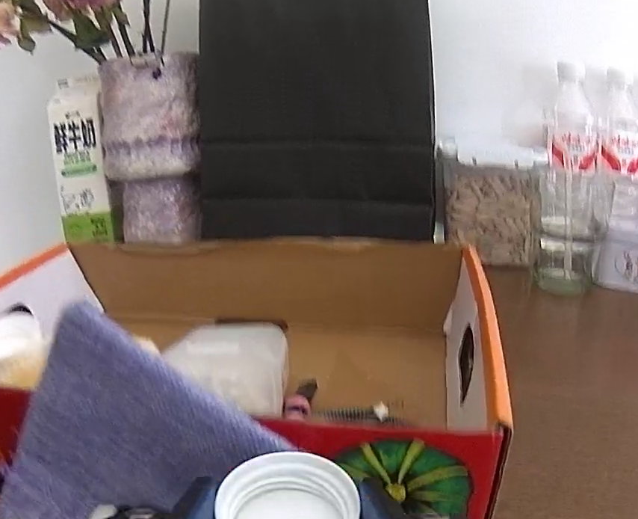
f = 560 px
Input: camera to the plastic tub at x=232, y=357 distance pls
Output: It's about 10.4 inches away.
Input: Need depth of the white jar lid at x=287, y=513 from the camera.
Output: Close to 4.7 inches.
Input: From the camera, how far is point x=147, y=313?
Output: Approximately 17.5 inches.
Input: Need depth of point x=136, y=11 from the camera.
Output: Close to 23.6 inches.
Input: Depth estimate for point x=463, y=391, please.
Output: It's about 10.9 inches away.
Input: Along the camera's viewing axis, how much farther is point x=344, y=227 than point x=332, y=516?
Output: That's about 18.6 inches.
